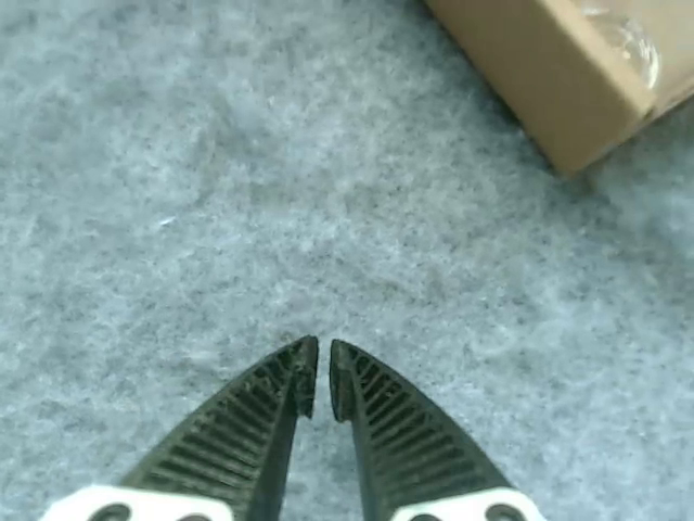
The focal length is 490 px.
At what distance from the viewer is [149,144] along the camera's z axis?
0.146m

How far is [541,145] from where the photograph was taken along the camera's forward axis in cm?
14.0

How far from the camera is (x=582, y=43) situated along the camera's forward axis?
103mm

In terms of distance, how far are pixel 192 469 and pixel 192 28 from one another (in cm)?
12.8

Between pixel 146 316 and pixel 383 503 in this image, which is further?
pixel 146 316

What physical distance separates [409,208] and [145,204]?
77 mm

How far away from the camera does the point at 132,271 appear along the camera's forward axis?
0.140 meters

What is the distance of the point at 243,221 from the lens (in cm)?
14.2

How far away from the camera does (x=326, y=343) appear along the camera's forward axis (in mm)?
137

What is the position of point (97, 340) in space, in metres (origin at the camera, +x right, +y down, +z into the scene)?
(-0.073, 0.022, 0.138)

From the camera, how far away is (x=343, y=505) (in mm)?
130

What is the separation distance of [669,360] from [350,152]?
4.21 inches

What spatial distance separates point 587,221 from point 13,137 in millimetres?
171

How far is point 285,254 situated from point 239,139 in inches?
1.48

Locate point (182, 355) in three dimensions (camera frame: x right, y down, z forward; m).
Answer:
(-0.049, 0.026, 0.137)

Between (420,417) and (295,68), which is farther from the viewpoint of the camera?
(295,68)

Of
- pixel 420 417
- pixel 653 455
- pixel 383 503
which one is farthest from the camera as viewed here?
pixel 653 455

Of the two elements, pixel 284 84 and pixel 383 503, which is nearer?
pixel 383 503

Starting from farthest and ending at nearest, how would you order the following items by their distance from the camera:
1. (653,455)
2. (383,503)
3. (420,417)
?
(653,455), (420,417), (383,503)

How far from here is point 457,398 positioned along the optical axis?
0.134m

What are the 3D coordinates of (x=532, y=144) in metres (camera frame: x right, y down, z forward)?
(0.051, -0.034, 0.145)

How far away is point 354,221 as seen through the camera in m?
0.142

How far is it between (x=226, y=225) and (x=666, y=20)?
0.146m
